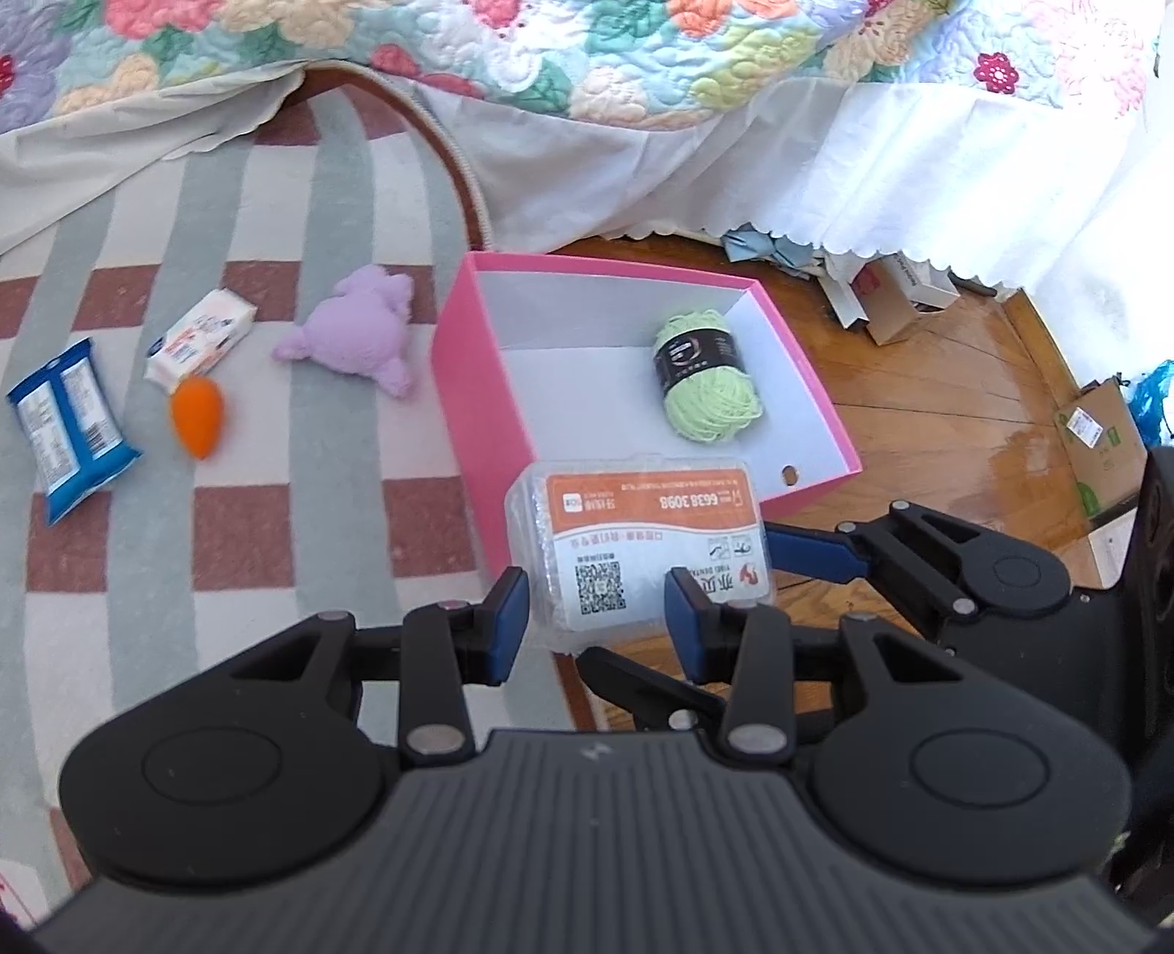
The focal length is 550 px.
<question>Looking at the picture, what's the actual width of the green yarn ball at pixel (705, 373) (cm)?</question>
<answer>I'd put it at 7.5 centimeters.</answer>
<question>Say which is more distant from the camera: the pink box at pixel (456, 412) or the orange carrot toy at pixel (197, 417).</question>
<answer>It would be the pink box.</answer>
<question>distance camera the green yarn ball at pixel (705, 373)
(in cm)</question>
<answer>I'd estimate 44.4 centimeters.</answer>
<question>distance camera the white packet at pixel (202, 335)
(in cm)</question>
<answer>Maybe 30.7 centimeters.</answer>
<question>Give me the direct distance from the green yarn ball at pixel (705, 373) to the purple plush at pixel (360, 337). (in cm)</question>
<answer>Close to 27.1 centimeters.</answer>
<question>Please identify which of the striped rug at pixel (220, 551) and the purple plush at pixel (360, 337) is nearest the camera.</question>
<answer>The striped rug is in front.</answer>
